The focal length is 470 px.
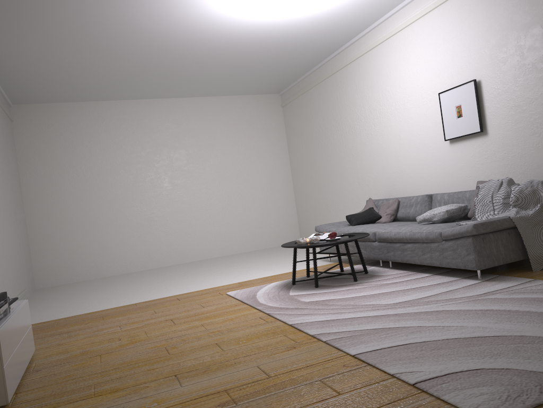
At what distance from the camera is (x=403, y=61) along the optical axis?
6199mm

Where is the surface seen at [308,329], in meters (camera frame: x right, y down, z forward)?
(0.12, 0.85, 3.20)

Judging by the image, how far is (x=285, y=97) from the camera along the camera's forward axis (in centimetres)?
984

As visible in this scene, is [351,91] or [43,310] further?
[351,91]

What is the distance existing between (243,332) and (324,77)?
19.0 ft

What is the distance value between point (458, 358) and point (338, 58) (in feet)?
20.5

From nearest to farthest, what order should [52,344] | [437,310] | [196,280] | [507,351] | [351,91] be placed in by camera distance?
[507,351] → [437,310] → [52,344] → [196,280] → [351,91]

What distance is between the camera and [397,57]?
248 inches

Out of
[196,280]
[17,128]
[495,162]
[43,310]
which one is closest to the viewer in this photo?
[495,162]

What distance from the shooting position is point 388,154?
6764 mm

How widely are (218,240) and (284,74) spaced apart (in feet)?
11.4

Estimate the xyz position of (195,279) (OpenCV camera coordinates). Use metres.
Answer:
(-1.32, 1.05, 6.57)

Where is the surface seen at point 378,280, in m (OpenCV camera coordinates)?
(0.86, 0.74, 4.57)

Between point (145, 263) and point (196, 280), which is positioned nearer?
point (196, 280)

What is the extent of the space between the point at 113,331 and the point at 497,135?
4.21m

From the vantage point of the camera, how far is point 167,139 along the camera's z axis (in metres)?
9.10

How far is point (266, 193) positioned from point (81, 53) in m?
4.63

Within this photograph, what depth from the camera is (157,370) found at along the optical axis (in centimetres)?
280

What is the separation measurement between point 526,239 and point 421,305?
132cm

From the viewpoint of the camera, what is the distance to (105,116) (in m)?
8.70

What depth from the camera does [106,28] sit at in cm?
554

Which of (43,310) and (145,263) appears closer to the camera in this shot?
(43,310)

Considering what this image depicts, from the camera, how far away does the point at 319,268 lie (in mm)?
5934
